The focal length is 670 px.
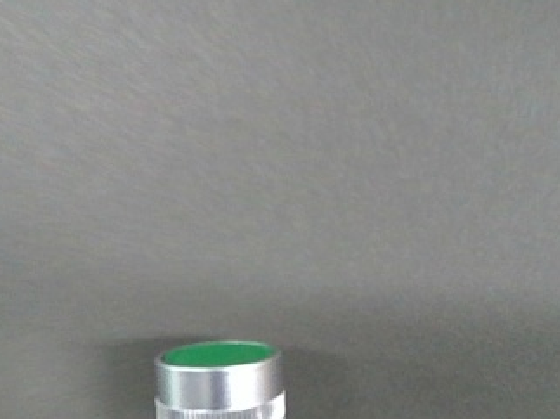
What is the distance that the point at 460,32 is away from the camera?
0.170 metres

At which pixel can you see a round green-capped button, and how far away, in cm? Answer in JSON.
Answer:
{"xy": [217, 400], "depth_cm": 13.0}

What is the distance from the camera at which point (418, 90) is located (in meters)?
0.170

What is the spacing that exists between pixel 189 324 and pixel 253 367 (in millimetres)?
42

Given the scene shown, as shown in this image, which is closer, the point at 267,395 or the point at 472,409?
the point at 267,395

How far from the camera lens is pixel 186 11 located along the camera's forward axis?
16.8 cm

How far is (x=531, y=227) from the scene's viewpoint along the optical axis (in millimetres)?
173

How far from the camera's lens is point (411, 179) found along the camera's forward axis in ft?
0.562

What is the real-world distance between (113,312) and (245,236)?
0.129 feet

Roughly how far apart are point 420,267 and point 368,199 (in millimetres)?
22

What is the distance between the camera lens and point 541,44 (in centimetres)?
17.1

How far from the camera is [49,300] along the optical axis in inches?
6.69

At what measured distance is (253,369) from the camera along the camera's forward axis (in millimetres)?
134

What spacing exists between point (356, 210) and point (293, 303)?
1.13 inches

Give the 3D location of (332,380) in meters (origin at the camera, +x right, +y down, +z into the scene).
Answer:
(0.014, 0.045, 0.173)

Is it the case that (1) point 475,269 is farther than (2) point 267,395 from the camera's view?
Yes

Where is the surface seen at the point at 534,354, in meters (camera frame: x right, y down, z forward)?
(0.067, 0.038, 0.174)
